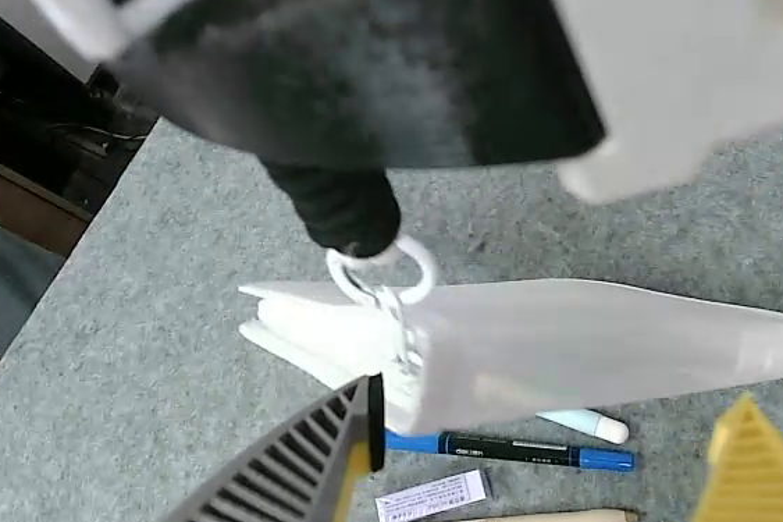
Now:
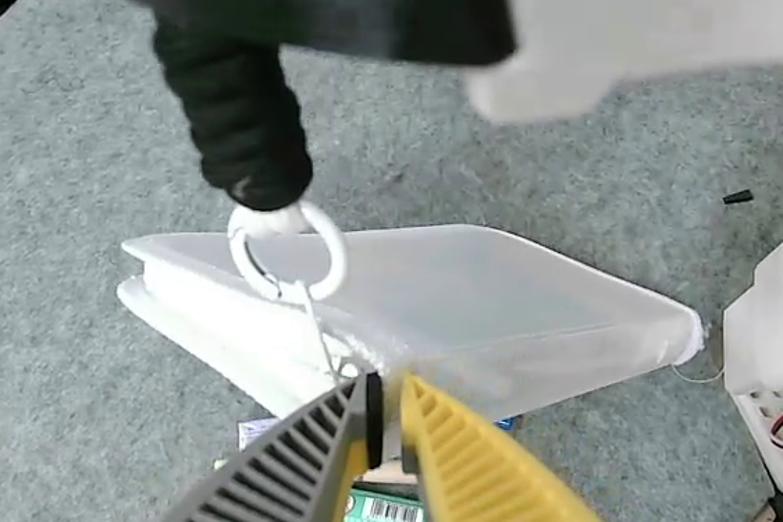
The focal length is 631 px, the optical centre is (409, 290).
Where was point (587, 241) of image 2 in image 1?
[675, 272]
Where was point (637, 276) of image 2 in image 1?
[733, 297]
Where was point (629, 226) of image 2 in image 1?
[715, 250]
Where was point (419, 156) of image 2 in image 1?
[497, 223]
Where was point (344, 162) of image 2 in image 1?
[429, 241]
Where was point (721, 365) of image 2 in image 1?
out of view
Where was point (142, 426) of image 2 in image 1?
hidden
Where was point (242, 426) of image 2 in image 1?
[375, 500]
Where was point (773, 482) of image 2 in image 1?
out of view
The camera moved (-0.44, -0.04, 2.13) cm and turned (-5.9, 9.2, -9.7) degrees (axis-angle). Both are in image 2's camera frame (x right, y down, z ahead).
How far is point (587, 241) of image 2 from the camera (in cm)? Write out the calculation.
Match in image 1: (675, 272)
Lens distortion: small
With the camera's turn undone = (675, 272) rotated by (5.9, -9.2, 9.7) degrees = (568, 244)
Parallax in x = 568 - 587 = -19 px
Pixels from centre = 568 - 409 = 159 px
Depth = (focal length × move right - pixels from centre × move ahead) / parallax = (631 × (-0.44) - 159 × 2.13) / (-19) = (-277.64 - 338.67) / (-19) = -616.31 / (-19) = 32.4 cm
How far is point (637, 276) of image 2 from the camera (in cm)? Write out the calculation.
Match in image 1: (733, 297)
Lens distortion: small
With the camera's turn undone = (733, 297) rotated by (5.9, -9.2, 9.7) degrees = (614, 277)
Parallax in x = 614 - 637 = -23 px
Pixels from centre = 614 - 409 = 205 px
Depth = (focal length × move right - pixels from centre × move ahead) / parallax = (631 × (-0.44) - 205 × 2.13) / (-23) = (-277.64 - 436.65) / (-23) = -714.29 / (-23) = 31.1 cm
